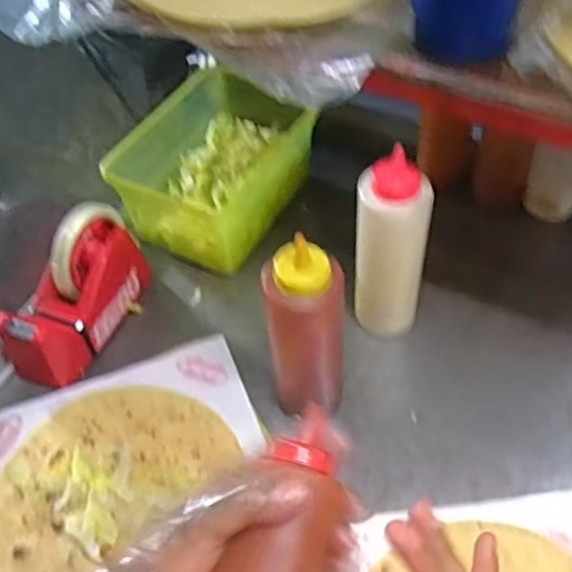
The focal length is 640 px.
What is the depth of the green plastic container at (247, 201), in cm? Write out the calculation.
Endpoints: (256, 88), (145, 243)
True size ≈ 21.4 cm
Size in the image = √((256 − 145)² + (243 − 88)²) = 191 px
Depth = focal length × true size / size in the image = 640 × 21.4 / 191 = 71.7 cm
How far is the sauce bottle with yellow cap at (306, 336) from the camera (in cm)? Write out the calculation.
Endpoints: (299, 233), (299, 415)
True size ≈ 14.9 cm
Size in the image = 415 − 233 = 182 px
Depth = focal length × true size / size in the image = 640 × 14.9 / 182 = 52.4 cm
